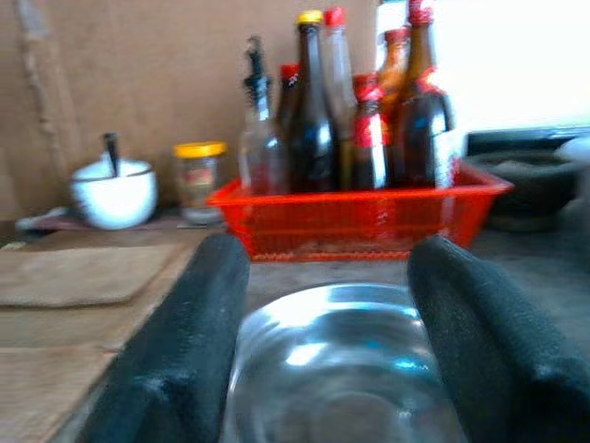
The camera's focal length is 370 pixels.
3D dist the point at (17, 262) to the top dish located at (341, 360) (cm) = 41.6
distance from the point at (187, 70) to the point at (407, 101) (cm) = 36.7
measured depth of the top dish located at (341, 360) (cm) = 24.5
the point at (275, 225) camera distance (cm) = 40.7
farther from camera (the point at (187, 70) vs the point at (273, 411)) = point at (187, 70)
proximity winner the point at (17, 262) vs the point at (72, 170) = point at (17, 262)
